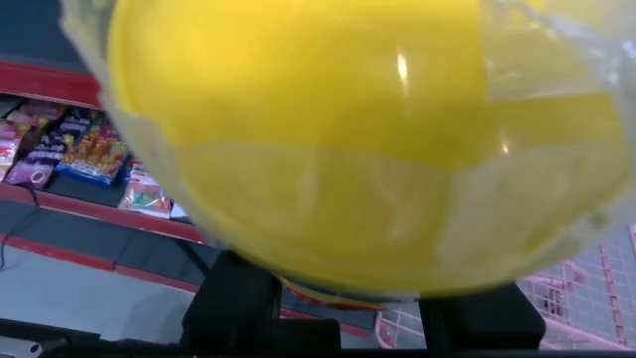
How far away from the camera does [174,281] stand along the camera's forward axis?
108.9 centimetres

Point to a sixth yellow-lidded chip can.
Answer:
[368, 129]

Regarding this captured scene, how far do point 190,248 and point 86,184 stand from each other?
417 mm

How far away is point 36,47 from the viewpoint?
15.71 inches

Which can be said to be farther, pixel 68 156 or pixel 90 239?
pixel 90 239

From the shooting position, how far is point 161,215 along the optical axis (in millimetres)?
740

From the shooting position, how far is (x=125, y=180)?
30.98 inches

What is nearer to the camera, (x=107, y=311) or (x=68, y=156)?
(x=68, y=156)

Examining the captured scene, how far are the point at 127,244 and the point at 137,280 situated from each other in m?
0.134

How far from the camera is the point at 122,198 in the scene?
0.763 meters

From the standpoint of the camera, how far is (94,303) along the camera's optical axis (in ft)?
3.659

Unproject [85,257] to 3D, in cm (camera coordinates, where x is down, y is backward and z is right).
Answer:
(26.3, -112.6, -79.3)

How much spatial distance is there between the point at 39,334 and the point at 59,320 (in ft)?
3.202

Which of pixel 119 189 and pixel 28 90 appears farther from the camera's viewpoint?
pixel 119 189

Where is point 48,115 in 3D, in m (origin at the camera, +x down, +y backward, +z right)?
(-0.179, -0.894, -0.733)

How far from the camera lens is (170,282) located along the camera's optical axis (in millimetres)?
1098

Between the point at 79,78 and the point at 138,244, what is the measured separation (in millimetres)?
898

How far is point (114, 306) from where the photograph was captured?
1.106 metres
